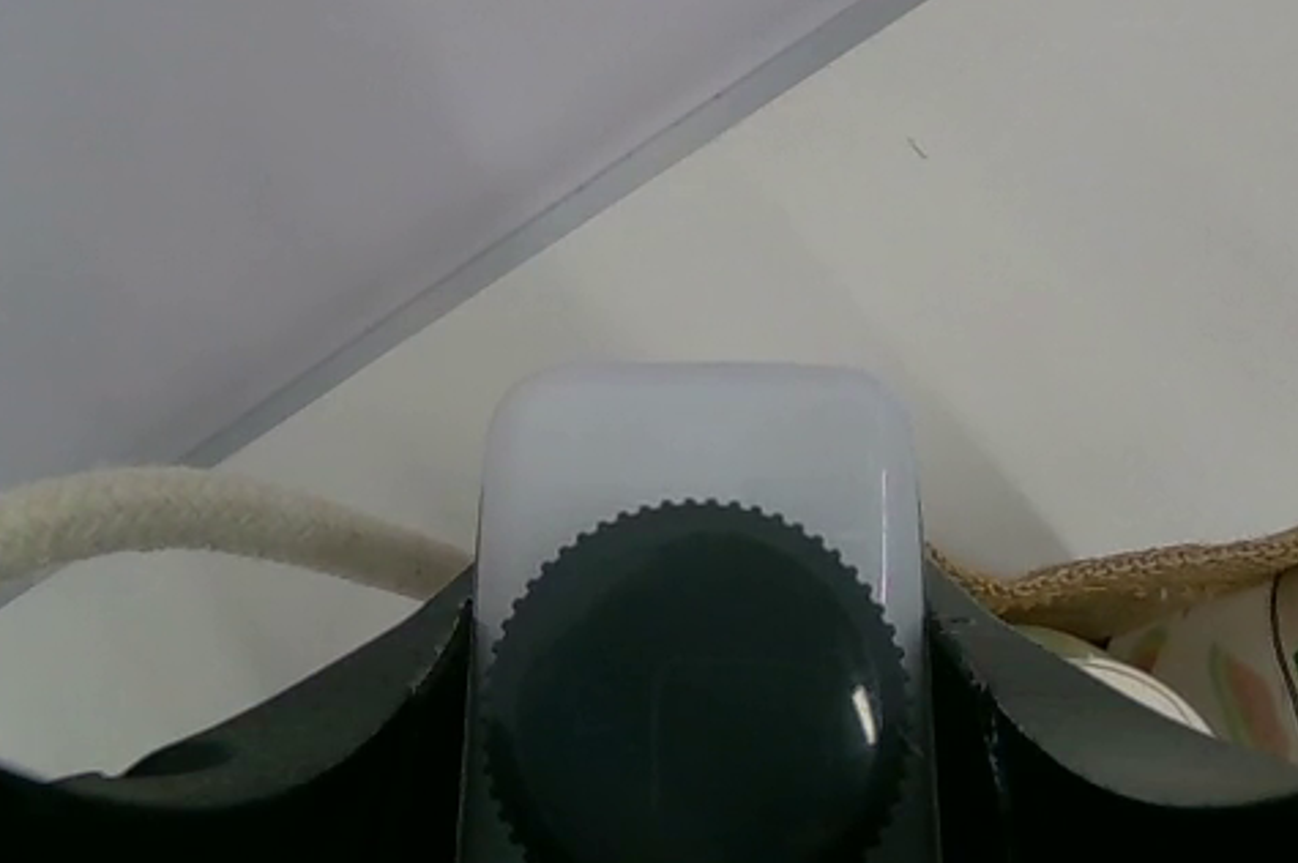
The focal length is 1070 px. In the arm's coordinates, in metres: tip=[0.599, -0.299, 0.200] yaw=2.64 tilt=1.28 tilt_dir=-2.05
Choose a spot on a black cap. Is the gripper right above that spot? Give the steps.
Black cap: pixel (698, 681)
Going straight down, the gripper lands at: (703, 558)
Offset right in the image ≈ 0.004 m
Offset up in the image ≈ -0.026 m
Image right, in the arm's axes = (cos(yaw), sin(yaw)) = (cos(2.64), sin(2.64)) = (-0.877, 0.481)
Image up, in the arm's axes = (-sin(yaw), cos(yaw)) = (-0.481, -0.877)
Move = offset right · image right + offset up · image up = 0.004 · (-0.877, 0.481) + (-0.026) · (-0.481, -0.877) = (0.009, 0.025) m
Target = tip + move = (0.599, -0.299) + (0.009, 0.025) = (0.608, -0.274) m
Distance to move = √(0.009² + 0.025²) = 0.027 m
Lined up (within 0.02 m)? 0.027 ≥ 0.02, so no
